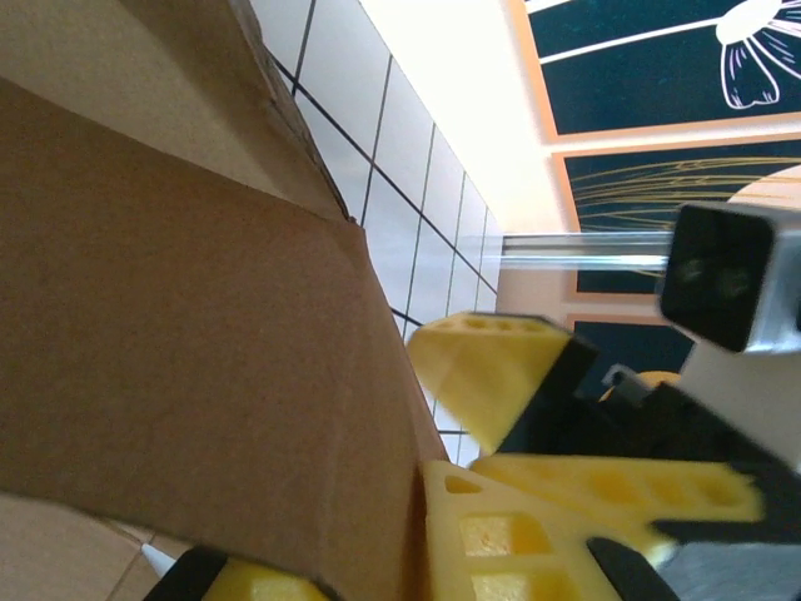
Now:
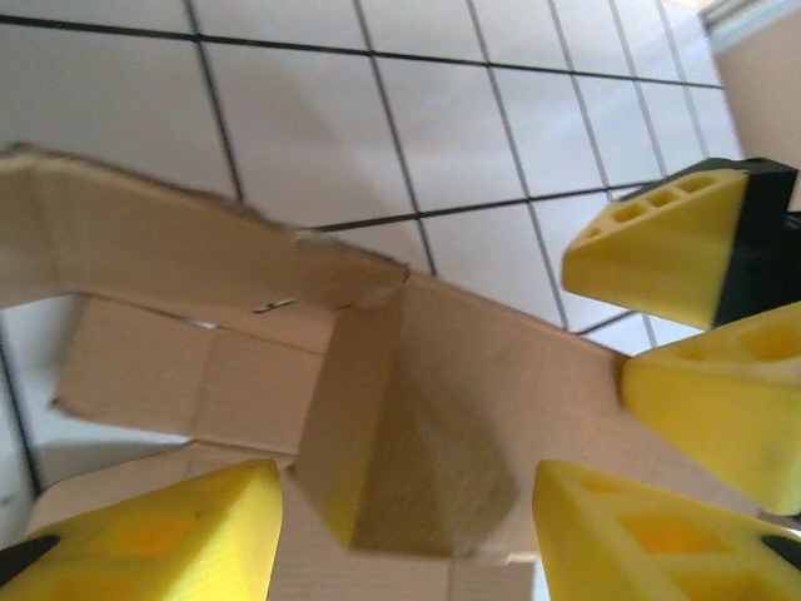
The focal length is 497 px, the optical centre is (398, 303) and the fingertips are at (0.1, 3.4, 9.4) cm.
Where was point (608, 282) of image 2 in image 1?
[441, 373]
